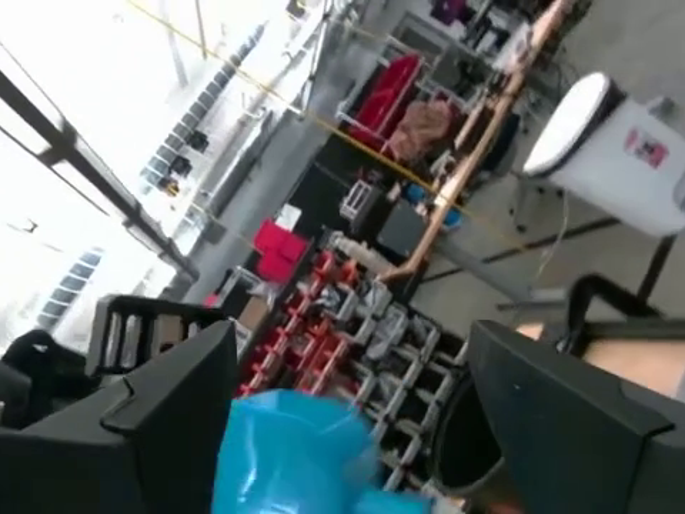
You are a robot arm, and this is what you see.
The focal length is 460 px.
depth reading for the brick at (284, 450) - 13cm
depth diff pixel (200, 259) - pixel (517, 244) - 106cm
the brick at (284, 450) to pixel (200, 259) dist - 435cm
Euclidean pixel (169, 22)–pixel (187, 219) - 165cm
